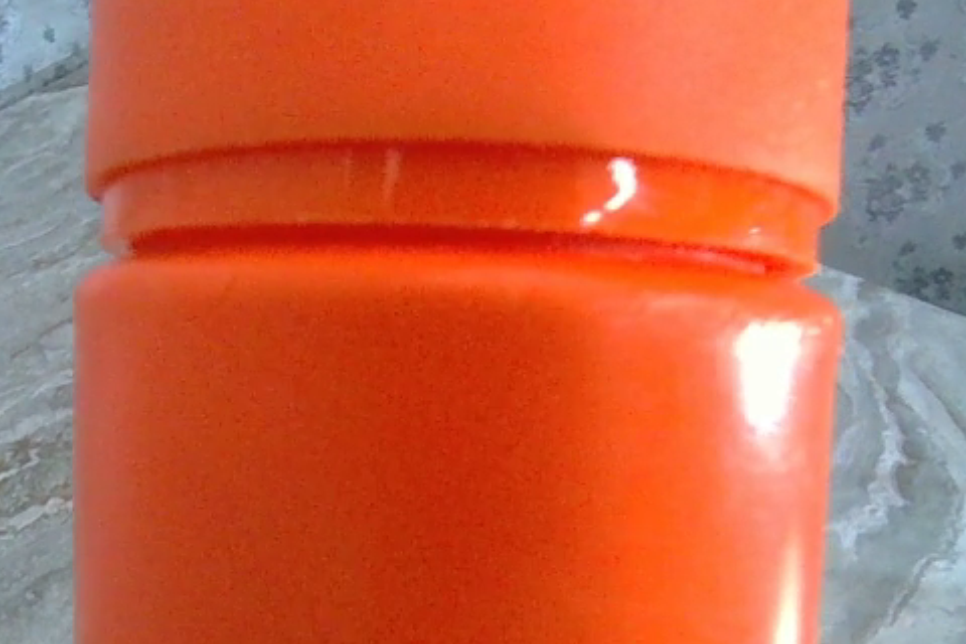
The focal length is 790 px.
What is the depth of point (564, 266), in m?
0.04
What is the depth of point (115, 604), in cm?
5.2
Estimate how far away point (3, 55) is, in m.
0.55
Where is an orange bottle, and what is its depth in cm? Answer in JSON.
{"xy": [459, 353], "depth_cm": 4.3}
